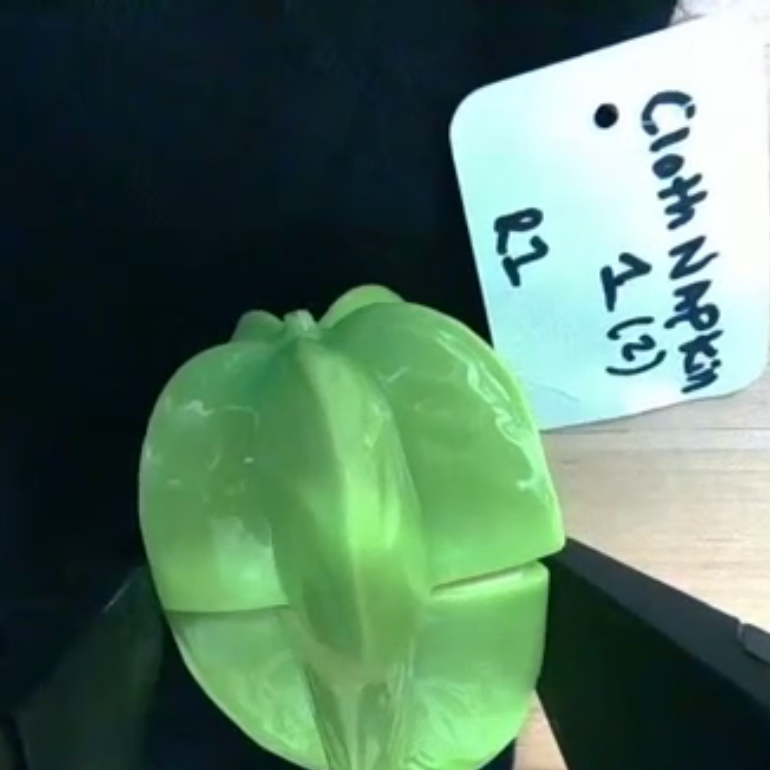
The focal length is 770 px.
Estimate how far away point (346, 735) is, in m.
0.09
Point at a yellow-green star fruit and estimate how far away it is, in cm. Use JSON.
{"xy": [350, 509], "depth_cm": 8.3}
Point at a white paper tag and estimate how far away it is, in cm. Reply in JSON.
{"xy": [605, 142], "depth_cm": 9.3}
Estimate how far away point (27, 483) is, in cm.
12.3
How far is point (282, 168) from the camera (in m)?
0.10
